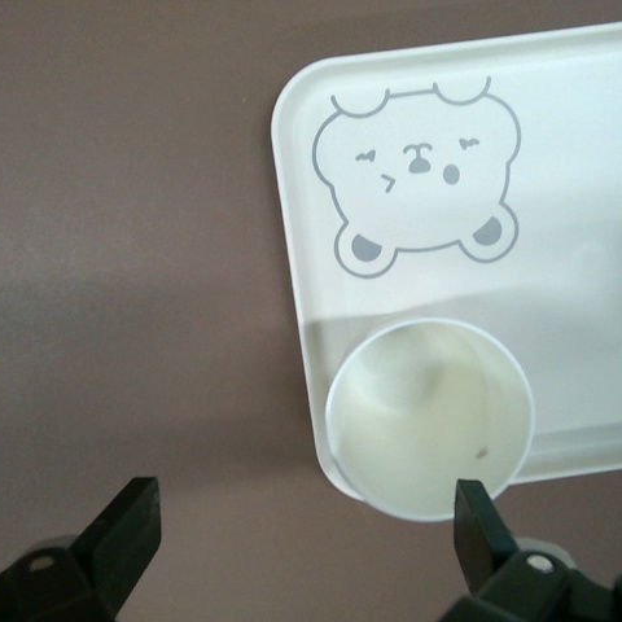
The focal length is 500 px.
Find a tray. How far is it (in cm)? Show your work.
Position in the image: (594, 195)
Endpoints: (505, 37), (561, 476)
Size in the image = √((561 − 505)² + (476 − 37)²) = 443 px
Real size ≈ 22.4 cm
Distance from the camera = focal length × real size / size in the image = 500 × 22.4 / 443 = 25.3 cm
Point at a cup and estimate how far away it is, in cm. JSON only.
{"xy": [428, 417], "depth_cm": 26.7}
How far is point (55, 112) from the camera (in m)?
0.244
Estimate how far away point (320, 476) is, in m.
0.274
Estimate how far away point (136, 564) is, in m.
0.134
